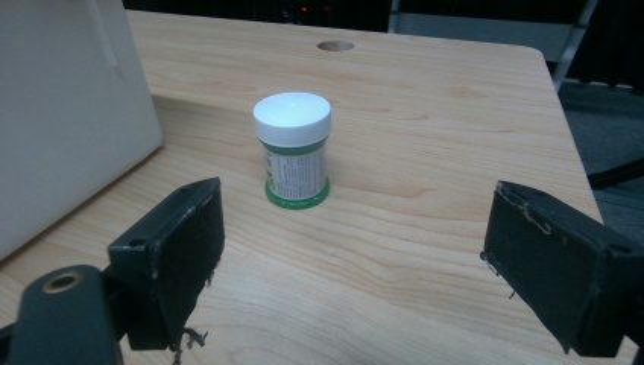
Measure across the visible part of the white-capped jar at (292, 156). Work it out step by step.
Real size ≈ 6.4 cm
Opposite edges: (292, 93), (292, 209)
Apparent size = 209 - 93 = 116 px
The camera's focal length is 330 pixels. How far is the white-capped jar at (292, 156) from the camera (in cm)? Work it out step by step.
Distance from the camera = focal length × real size / apparent size = 330 × 6.4 / 116 = 18.2 cm
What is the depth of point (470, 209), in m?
0.189
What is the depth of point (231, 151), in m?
0.239
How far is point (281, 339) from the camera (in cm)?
13.0
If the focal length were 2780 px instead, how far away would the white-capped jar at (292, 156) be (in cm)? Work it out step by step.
Distance from the camera = focal length × real size / apparent size = 2780 × 6.4 / 116 = 153.4 cm
